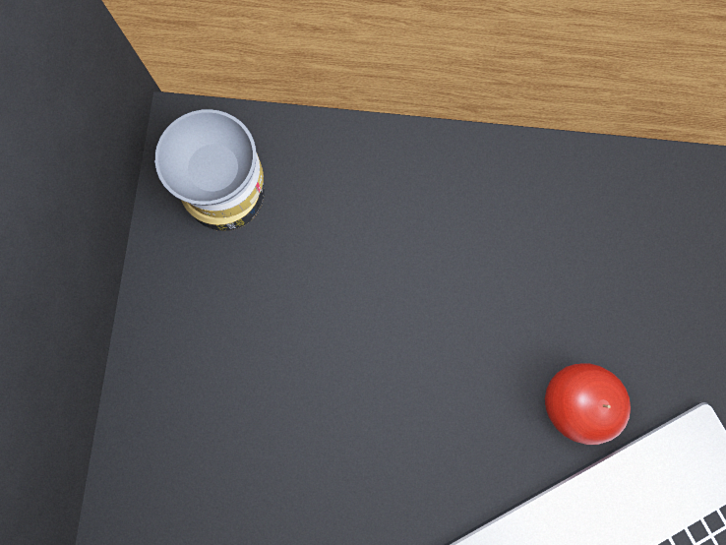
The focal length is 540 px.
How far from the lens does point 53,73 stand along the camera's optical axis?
1.356 feet

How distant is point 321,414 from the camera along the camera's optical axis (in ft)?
1.83

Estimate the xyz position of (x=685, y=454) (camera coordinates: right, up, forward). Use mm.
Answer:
(324, -183, 554)

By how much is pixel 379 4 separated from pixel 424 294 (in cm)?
127.2

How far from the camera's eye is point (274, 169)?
60.1 centimetres

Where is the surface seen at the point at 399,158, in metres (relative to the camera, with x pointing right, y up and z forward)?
(0.041, 0.128, 0.609)

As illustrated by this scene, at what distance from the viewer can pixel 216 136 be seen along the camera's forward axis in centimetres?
52.3

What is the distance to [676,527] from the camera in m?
0.54

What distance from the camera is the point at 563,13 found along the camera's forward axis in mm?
1588

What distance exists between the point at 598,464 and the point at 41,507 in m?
0.52

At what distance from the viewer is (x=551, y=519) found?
538 millimetres

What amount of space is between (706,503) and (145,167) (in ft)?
2.22

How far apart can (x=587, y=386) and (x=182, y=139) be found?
0.45m

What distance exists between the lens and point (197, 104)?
2.004ft

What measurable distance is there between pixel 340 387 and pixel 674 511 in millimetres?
351

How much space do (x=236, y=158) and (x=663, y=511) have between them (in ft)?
1.78

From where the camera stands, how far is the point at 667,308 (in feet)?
1.94

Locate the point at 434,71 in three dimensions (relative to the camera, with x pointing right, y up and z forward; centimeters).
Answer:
(20.2, 57.2, 154.1)
